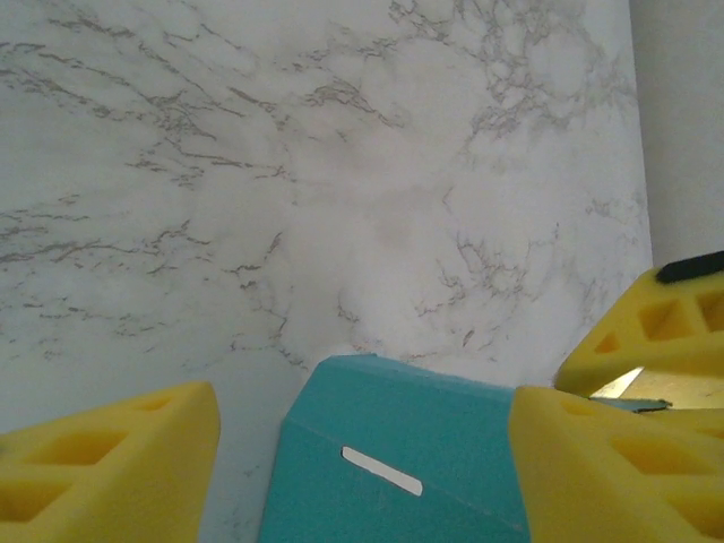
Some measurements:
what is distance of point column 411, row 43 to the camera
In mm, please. 249
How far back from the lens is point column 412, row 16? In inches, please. 9.8
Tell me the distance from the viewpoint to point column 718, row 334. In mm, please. 105
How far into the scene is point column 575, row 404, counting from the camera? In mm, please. 81
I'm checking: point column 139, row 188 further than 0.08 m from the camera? yes
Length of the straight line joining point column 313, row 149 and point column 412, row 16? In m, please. 0.114
